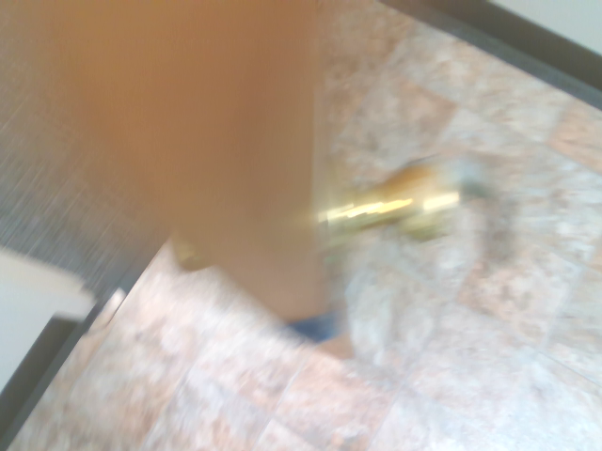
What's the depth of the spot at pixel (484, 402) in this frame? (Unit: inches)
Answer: Close to 46.3 inches.
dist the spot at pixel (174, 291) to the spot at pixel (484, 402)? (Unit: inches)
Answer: About 27.3 inches, straight-line.
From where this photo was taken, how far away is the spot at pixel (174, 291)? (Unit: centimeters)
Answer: It's about 125.9 centimeters away.
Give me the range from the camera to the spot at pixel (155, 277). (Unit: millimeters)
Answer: Roughly 1271 millimeters from the viewpoint.
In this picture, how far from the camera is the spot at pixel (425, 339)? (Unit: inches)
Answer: Somewhere near 47.8 inches.
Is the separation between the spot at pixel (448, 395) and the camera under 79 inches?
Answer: yep
